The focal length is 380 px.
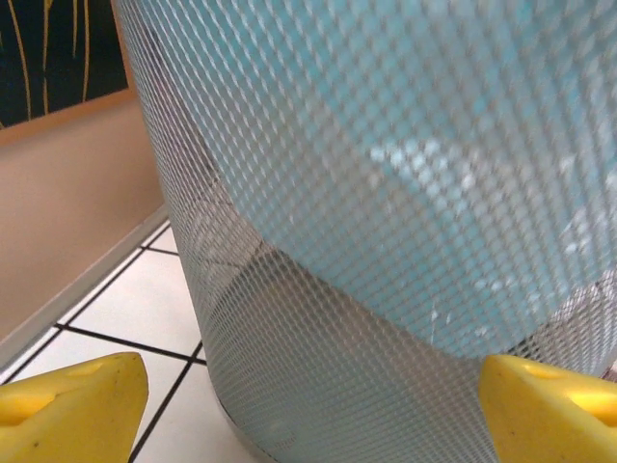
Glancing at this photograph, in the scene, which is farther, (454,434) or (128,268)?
(128,268)

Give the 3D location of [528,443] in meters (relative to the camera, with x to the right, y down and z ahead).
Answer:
(0.044, 0.041, 0.074)

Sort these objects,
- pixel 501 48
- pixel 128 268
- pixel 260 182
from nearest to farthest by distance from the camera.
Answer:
pixel 501 48 → pixel 260 182 → pixel 128 268

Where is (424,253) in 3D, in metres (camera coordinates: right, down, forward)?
(0.027, 0.004, 0.087)

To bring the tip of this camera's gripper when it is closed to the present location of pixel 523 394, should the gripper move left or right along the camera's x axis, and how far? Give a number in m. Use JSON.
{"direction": "right", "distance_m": 0.042}

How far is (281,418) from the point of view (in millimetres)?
152

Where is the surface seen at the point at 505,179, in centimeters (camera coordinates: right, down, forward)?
(3.9, -1.0, 7.4)

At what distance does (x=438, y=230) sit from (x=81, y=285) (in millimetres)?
328

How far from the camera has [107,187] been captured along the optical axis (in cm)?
39.5

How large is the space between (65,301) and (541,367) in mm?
342

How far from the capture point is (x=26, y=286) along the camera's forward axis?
1.017 ft

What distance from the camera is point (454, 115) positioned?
2.70 inches

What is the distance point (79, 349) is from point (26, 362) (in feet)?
0.100

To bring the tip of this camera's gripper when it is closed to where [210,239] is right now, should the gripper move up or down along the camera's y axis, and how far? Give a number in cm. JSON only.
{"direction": "up", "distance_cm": 3.2}

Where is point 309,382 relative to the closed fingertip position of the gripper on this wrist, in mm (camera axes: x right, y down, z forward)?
(0, 16, 35)

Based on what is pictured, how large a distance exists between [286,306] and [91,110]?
1.174 feet

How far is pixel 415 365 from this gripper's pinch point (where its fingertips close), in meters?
0.035

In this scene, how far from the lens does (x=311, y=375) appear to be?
0.126 meters

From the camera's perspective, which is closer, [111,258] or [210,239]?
[210,239]

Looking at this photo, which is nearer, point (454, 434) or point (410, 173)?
point (410, 173)

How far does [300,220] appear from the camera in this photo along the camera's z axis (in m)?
0.093

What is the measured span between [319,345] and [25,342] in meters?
0.250

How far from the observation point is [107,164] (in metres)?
0.394

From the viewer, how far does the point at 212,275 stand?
12.4cm

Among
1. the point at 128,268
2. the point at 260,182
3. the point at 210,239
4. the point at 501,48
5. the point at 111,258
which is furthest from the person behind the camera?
the point at 111,258

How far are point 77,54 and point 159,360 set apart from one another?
0.944 ft

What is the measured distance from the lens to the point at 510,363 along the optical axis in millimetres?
84
